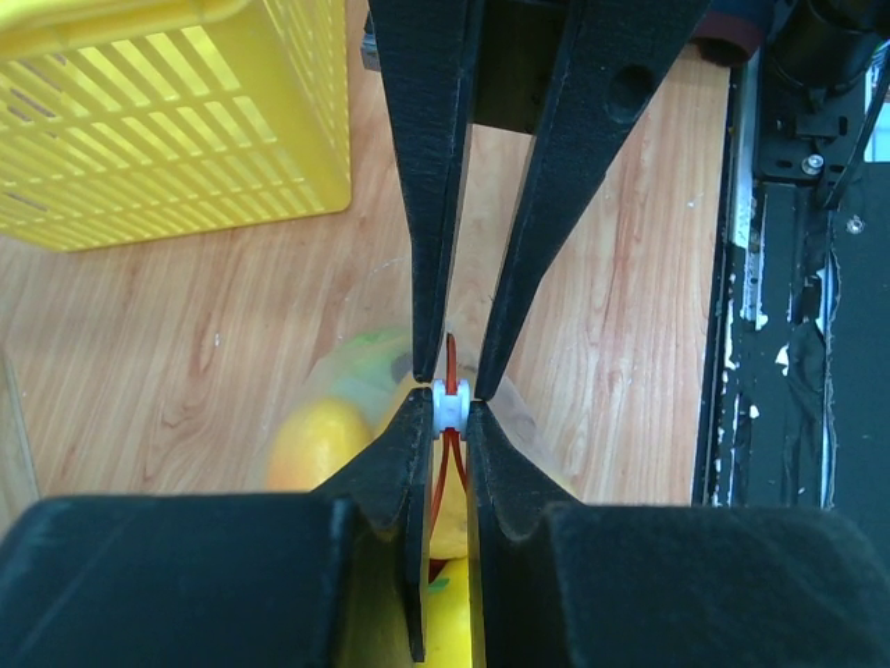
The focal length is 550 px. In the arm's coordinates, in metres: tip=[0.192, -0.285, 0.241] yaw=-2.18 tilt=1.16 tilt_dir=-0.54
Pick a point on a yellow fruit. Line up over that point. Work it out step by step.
Yellow fruit: at (326, 432)
Going straight down, the gripper lands at: (450, 406)
Error right in the picture ≈ -0.069 m
Error up in the picture ≈ 0.002 m
Picture right, in the arm's axes = (cos(yaw), sin(yaw)) = (cos(-2.18), sin(-2.18)) = (-0.572, -0.820)
Picture up, in the arm's axes = (-sin(yaw), cos(yaw)) = (0.820, -0.572)
Move = error right * picture right + error up * picture up = -0.069 * (-0.572, -0.820) + 0.002 * (0.820, -0.572) = (0.041, 0.055) m
Goal = tip + move = (0.192, -0.285) + (0.041, 0.055) = (0.233, -0.230) m
Length of the move = sqrt(0.041^2 + 0.055^2) = 0.069 m
Lined up before the move (within 0.02 m)? 0.069 >= 0.02, so no
